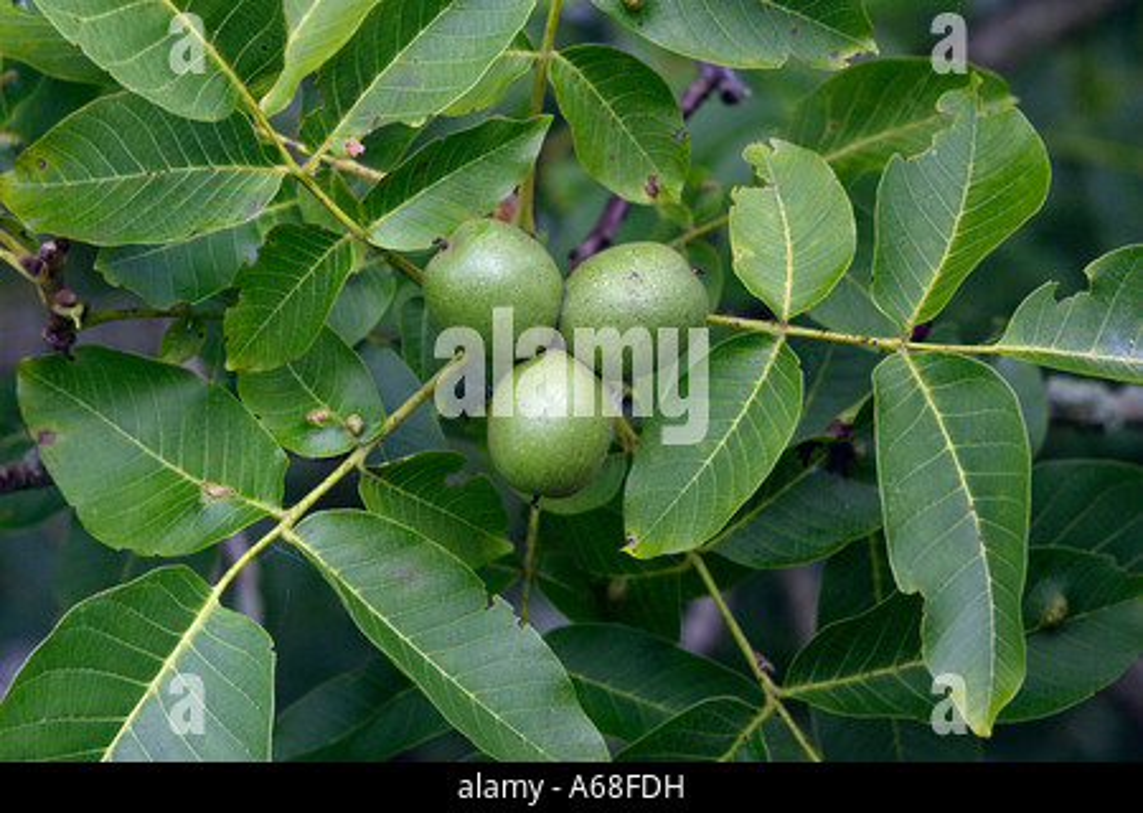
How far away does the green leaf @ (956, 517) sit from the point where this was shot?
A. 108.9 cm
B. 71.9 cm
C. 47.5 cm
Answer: C
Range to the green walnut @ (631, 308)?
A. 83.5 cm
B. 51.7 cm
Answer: B
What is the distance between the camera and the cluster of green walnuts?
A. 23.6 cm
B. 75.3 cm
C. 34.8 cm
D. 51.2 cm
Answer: D
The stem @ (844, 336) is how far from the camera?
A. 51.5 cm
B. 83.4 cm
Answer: A
